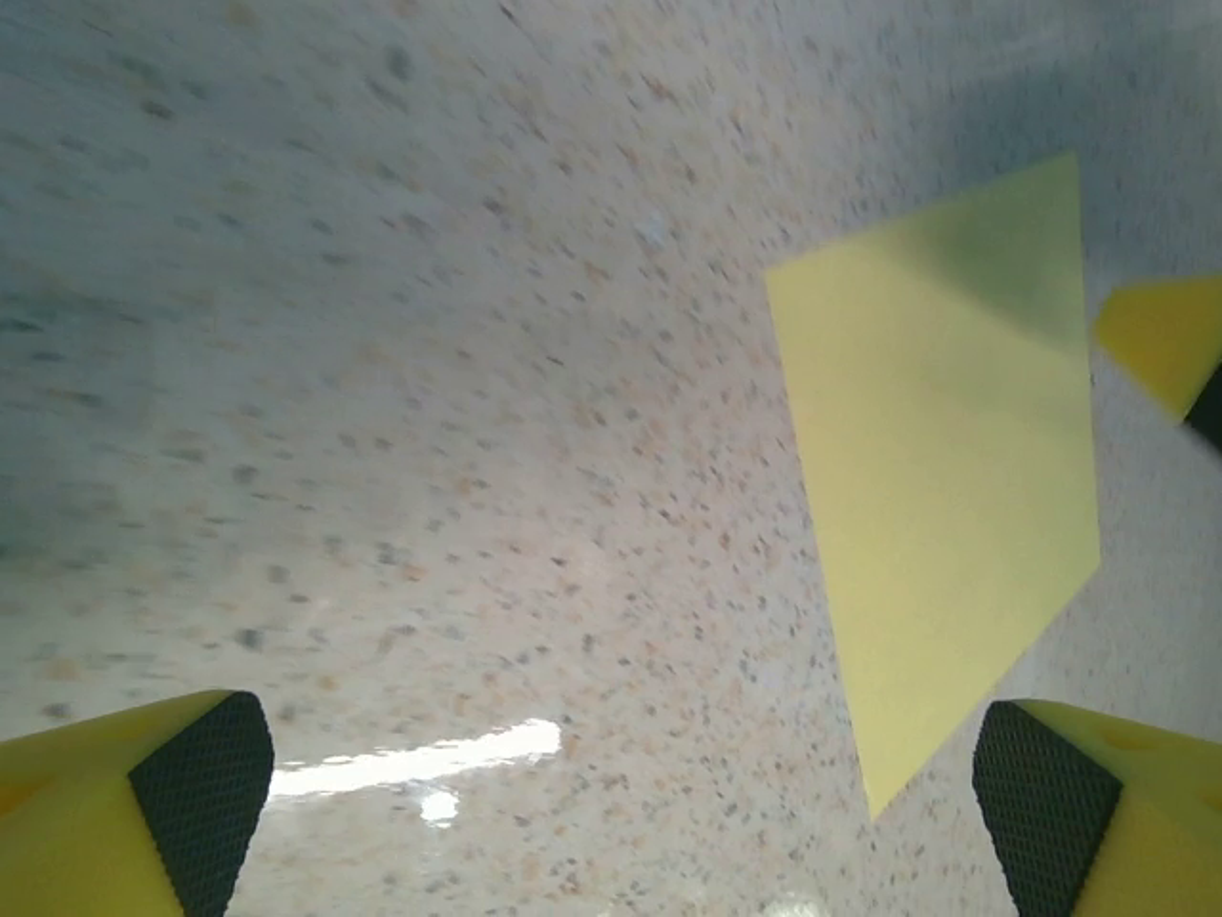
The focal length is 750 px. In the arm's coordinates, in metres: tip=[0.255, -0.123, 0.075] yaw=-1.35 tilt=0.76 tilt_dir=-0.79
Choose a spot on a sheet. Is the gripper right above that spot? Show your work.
Sheet: at (955, 480)
Where the gripper would land: (411, 606)
Gap right in the picture ≈ 0.202 m
Gap up in the picture ≈ 0.009 m
Picture right, in the arm's axes = (cos(yaw), sin(yaw)) = (cos(-1.35), sin(-1.35)) = (0.219, -0.976)
Picture up, in the arm's axes = (-sin(yaw), cos(yaw)) = (0.976, 0.219)
Move = gap right × picture right + gap up × picture up = 0.202 × (0.219, -0.976) + 0.009 × (0.976, 0.219) = (0.053, -0.195) m
Target = tip + move = (0.255, -0.123) + (0.053, -0.195) = (0.308, -0.318) m
Distance to move = √(0.053² + (-0.195)²) = 0.202 m
Lined up (within 0.02 m)? 0.202 ≥ 0.02, so no
